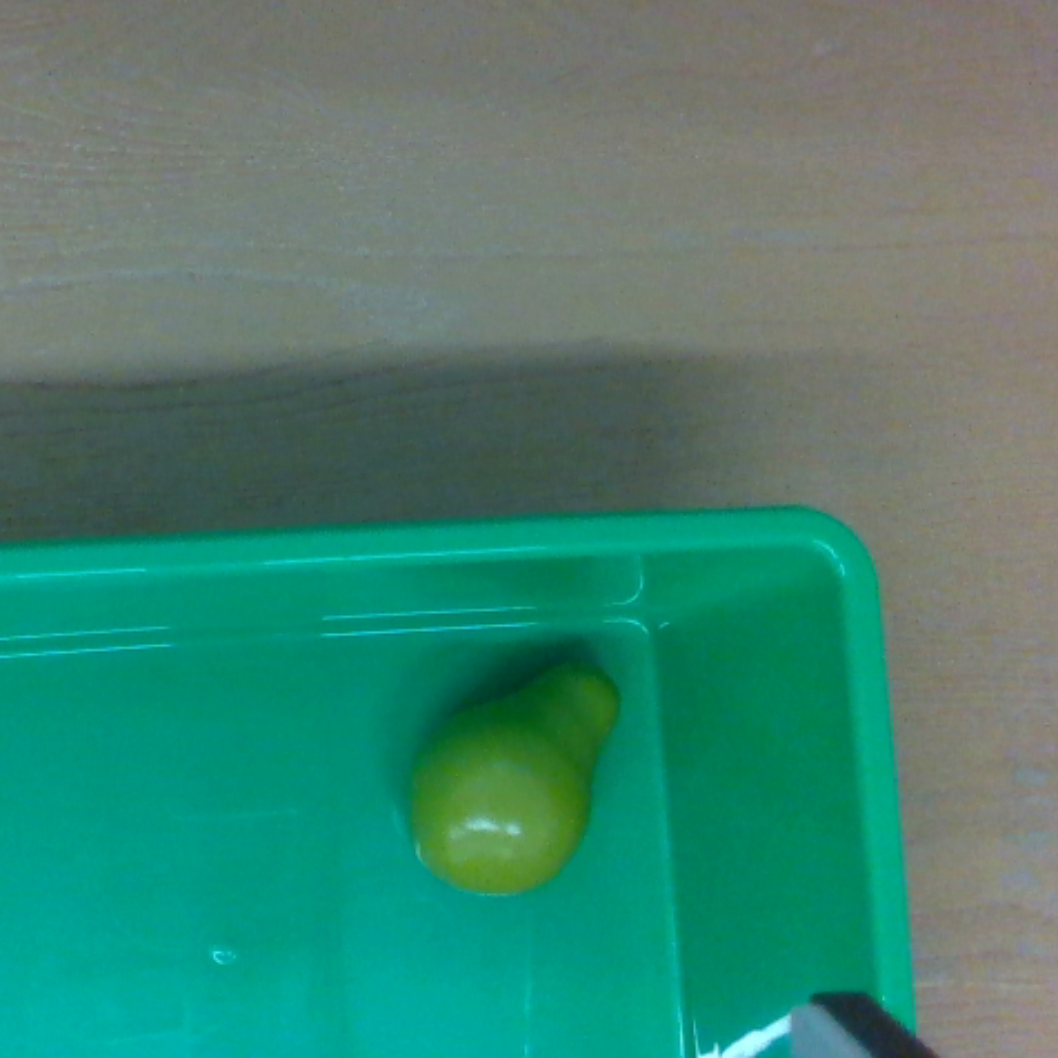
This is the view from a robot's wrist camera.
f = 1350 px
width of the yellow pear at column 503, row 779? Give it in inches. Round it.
2 inches
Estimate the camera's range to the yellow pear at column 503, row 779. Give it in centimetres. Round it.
46 centimetres
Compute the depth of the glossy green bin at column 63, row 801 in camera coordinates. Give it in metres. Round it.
0.50 metres
